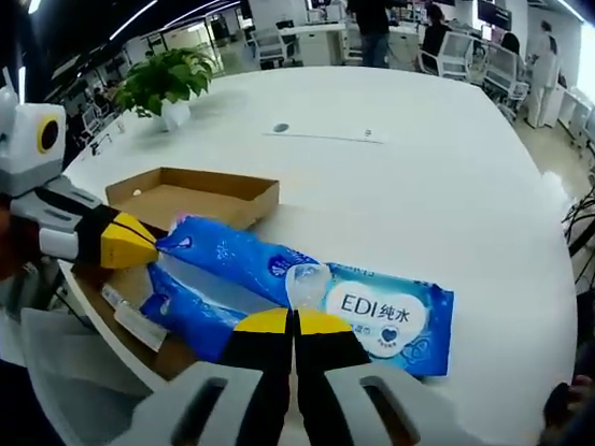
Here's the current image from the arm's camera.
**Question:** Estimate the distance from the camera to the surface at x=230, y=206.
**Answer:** 350 millimeters

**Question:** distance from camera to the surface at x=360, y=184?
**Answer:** 373 millimeters

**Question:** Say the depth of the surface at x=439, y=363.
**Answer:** 163 millimeters

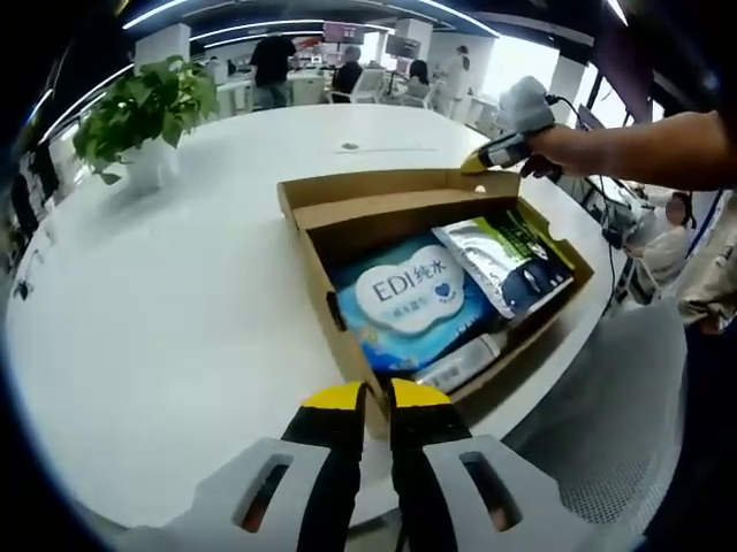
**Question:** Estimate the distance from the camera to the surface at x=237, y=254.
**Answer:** 271 millimeters

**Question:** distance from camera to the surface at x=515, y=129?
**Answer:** 256 millimeters

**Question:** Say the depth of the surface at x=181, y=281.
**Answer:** 231 millimeters

